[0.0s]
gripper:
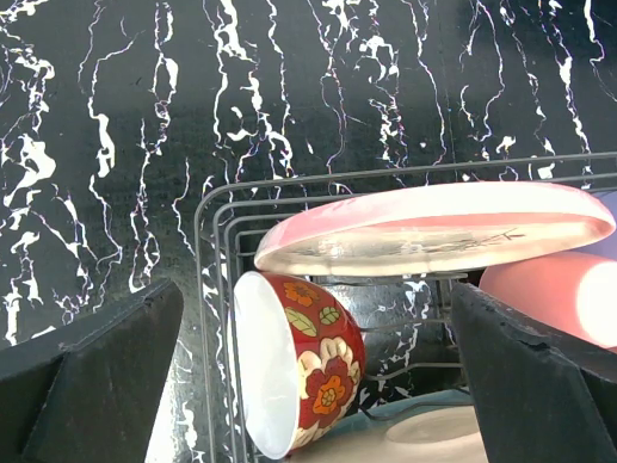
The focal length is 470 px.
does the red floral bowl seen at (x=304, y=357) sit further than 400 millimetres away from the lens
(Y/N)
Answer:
N
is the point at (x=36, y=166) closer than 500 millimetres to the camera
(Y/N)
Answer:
Y
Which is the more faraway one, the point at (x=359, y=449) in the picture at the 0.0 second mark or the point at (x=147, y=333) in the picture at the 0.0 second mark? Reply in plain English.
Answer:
Out of the point at (x=359, y=449) in the picture at the 0.0 second mark and the point at (x=147, y=333) in the picture at the 0.0 second mark, the one further from the camera is the point at (x=359, y=449) in the picture at the 0.0 second mark.
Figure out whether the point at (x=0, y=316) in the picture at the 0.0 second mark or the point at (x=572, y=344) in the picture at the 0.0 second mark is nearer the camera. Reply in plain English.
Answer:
Of the point at (x=572, y=344) in the picture at the 0.0 second mark and the point at (x=0, y=316) in the picture at the 0.0 second mark, the camera is closer to the point at (x=572, y=344) in the picture at the 0.0 second mark.
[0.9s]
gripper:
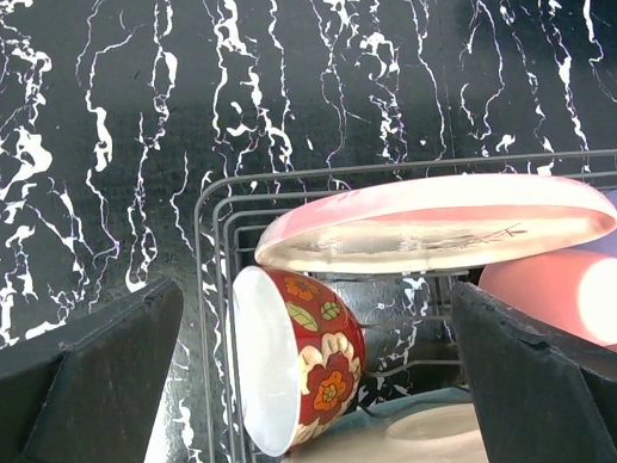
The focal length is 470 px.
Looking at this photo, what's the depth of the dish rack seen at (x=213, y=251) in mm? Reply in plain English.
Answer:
The estimated depth of the dish rack seen at (x=213, y=251) from the camera is 377 millimetres.
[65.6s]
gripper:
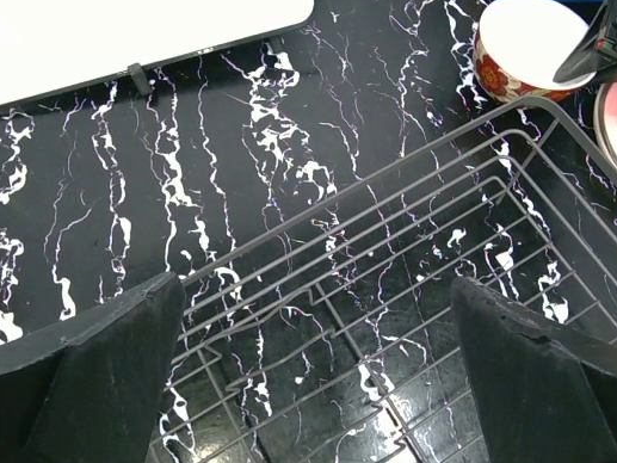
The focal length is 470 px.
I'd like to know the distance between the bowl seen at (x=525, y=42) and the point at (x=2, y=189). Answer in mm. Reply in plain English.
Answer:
The segment joining the bowl seen at (x=525, y=42) and the point at (x=2, y=189) has a length of 517 millimetres.
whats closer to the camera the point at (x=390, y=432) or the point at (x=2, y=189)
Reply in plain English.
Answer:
For the point at (x=390, y=432) versus the point at (x=2, y=189), closer to the camera is the point at (x=390, y=432).
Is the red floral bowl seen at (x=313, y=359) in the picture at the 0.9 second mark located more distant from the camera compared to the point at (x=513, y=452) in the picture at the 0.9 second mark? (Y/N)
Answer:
Y
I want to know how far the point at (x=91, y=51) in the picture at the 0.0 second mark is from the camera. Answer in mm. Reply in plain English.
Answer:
The image puts the point at (x=91, y=51) in the picture at the 0.0 second mark at a depth of 389 millimetres.
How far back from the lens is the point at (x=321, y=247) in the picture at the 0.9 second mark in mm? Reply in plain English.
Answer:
As far as I can tell, the point at (x=321, y=247) in the picture at the 0.9 second mark is 265 millimetres from the camera.
